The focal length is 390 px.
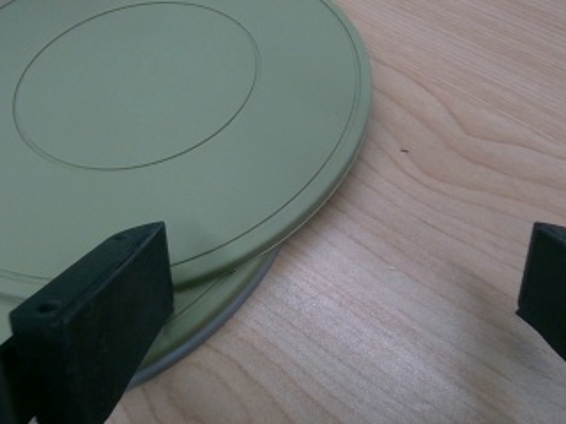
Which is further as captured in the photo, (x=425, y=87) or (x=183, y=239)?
(x=425, y=87)

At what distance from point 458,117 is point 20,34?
0.159m

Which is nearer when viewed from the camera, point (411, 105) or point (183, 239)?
point (183, 239)

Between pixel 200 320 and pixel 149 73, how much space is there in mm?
77

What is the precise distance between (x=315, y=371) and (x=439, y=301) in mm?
40

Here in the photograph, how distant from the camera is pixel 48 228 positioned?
0.316ft

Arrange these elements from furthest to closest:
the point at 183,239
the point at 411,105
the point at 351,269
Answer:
the point at 411,105, the point at 351,269, the point at 183,239

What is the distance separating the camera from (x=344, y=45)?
0.412 feet

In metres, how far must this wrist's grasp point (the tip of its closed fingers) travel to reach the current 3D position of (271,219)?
0.027

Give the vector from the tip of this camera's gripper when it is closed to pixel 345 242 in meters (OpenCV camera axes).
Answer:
(0.002, 0.003, 0.007)

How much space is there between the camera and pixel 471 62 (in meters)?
0.151

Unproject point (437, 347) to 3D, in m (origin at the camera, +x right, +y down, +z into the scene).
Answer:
(0.042, 0.037, 0.101)

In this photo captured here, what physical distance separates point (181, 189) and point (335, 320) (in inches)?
2.15

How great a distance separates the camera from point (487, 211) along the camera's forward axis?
0.119 meters

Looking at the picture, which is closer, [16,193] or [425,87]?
[16,193]

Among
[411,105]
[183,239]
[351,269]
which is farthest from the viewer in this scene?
[411,105]

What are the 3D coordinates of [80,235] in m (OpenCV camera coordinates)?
(-0.048, 0.006, 0.095)

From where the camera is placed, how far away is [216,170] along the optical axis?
0.100 metres

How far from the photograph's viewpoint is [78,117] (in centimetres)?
11.3

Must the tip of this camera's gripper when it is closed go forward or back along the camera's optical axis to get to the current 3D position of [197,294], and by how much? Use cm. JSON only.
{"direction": "back", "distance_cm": 2.0}

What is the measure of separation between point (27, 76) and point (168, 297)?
0.091 meters

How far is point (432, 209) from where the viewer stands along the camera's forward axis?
0.121m

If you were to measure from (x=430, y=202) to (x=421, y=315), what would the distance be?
37 millimetres

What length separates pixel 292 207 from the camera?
95 mm

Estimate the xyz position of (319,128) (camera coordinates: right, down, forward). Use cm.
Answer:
(1.0, -2.3, 10.4)

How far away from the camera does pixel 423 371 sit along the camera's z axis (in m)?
0.099

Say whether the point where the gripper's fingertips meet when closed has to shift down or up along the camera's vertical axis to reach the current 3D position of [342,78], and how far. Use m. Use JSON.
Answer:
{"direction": "up", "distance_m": 0.047}
